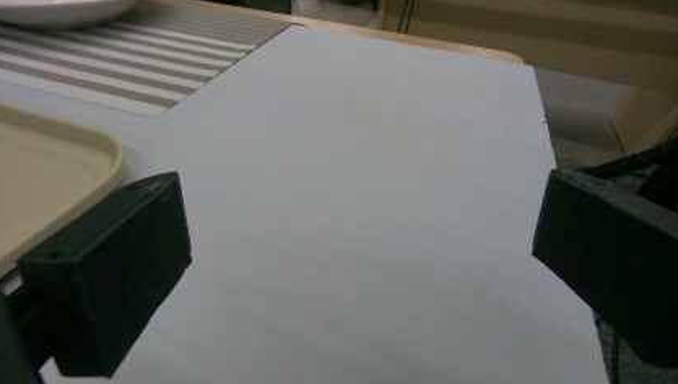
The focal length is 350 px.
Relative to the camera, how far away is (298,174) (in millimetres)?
204

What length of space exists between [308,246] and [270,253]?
1.7 cm

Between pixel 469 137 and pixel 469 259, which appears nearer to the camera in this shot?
pixel 469 259

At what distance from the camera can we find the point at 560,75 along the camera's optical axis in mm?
2184

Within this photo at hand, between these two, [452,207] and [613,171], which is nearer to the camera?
[452,207]

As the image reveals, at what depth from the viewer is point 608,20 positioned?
47.56 inches

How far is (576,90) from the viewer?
203.0 centimetres

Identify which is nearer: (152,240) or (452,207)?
(152,240)

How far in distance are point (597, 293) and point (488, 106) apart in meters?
0.239

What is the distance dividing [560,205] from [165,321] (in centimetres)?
13.6

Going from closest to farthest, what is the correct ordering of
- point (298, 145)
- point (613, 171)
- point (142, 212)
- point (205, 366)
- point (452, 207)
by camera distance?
1. point (142, 212)
2. point (205, 366)
3. point (452, 207)
4. point (298, 145)
5. point (613, 171)

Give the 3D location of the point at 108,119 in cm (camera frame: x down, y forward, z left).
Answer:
(-4.9, 23.5, 15.6)

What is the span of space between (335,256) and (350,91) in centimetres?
16.7

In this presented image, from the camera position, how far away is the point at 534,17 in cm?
127.2

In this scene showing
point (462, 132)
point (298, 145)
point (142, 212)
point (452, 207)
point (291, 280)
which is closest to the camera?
point (142, 212)

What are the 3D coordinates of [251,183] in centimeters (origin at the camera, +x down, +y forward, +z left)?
(-0.5, 19.6, 4.9)

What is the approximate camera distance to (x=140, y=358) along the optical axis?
0.123 m

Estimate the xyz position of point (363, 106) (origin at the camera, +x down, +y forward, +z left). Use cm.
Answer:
(-6.5, 26.9, -1.8)

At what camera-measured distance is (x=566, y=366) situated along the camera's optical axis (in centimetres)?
12.9

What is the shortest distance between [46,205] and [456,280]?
196mm

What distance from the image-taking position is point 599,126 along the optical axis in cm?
172.7

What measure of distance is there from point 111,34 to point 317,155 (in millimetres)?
281

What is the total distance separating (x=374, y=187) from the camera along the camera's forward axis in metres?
0.199
